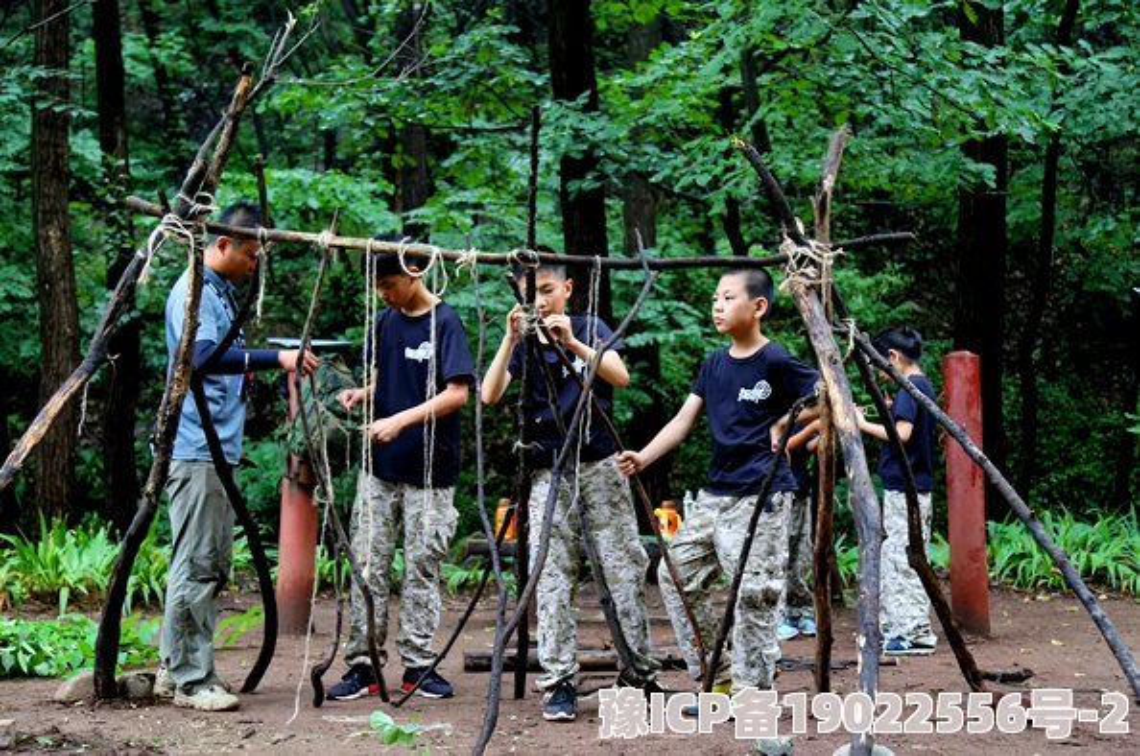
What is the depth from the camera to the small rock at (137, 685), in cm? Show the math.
Edges: (116, 685), (153, 685)
Physical span across the line of sight ≈ 16.7 cm
Span in pixels = 153 - 116 = 37 px
Focal length ≈ 1220 px
Distance from the camera = focal length × physical span / span in pixels = 1220 × 16.7 / 37 = 550.6 cm
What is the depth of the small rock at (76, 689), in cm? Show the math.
Edges: (54, 693), (94, 693)
Physical span across the line of sight ≈ 18.0 cm
Span in pixels = 94 - 54 = 40 px
Distance from the camera = focal length × physical span / span in pixels = 1220 × 18.0 / 40 = 549.0 cm
